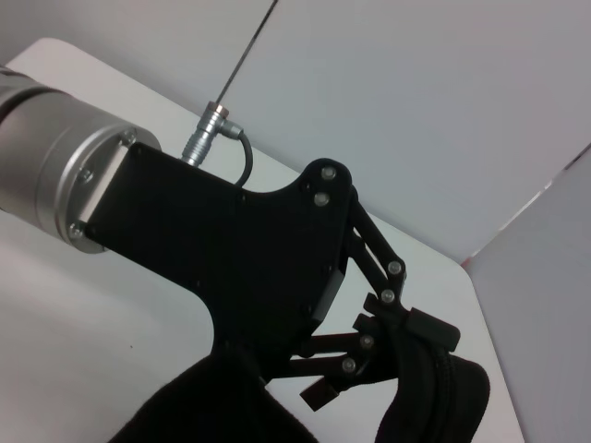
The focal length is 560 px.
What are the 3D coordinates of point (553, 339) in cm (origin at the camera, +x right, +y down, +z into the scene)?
(22.9, 10.6, 51.4)

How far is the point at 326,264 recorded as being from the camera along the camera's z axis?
0.419ft

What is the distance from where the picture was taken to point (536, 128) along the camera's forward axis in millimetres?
548

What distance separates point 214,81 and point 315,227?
441 mm

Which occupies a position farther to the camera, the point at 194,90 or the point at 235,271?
the point at 194,90

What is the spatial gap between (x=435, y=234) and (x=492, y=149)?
0.409ft

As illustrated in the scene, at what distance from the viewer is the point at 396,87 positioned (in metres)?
0.528

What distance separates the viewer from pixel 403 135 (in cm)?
56.2

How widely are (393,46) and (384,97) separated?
1.98 inches

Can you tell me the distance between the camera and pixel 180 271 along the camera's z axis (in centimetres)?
13.6

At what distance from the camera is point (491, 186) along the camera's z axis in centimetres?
59.8

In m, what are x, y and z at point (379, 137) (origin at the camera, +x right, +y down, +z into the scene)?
(0.078, -0.086, 0.565)

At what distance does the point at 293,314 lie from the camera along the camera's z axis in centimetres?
12.8

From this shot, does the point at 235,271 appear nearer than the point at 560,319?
Yes

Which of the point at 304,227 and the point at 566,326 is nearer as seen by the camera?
the point at 304,227

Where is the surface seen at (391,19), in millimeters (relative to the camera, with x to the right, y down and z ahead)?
(77, -176, 487)

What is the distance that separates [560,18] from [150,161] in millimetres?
448

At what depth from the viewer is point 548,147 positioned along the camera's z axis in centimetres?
56.1

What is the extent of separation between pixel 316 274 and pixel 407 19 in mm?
413

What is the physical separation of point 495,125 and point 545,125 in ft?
0.153

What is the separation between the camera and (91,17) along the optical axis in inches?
19.90
